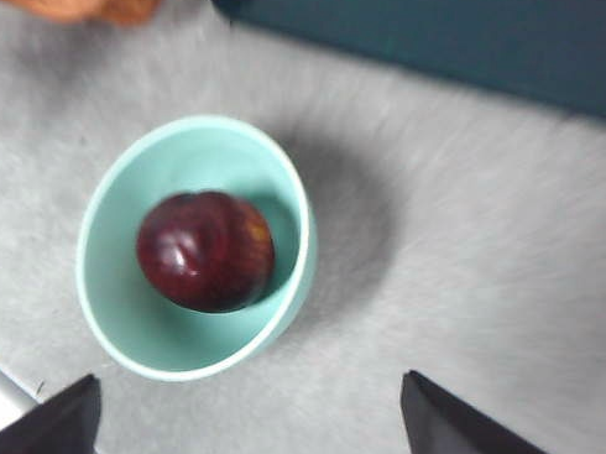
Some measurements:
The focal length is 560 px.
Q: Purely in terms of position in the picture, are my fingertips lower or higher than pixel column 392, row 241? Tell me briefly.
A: In the picture, the fingertips appear lower than pixel column 392, row 241.
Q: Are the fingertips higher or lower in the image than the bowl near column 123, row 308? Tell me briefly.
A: The fingertips are lower in the image.
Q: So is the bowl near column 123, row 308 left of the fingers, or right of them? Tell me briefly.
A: The answer is left.
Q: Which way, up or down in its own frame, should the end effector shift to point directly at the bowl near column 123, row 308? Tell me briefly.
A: Move the gripper down.
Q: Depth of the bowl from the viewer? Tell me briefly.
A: Looks like 27.6 centimetres.
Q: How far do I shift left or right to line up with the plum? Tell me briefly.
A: Close to 2.0 centimetres to the left.
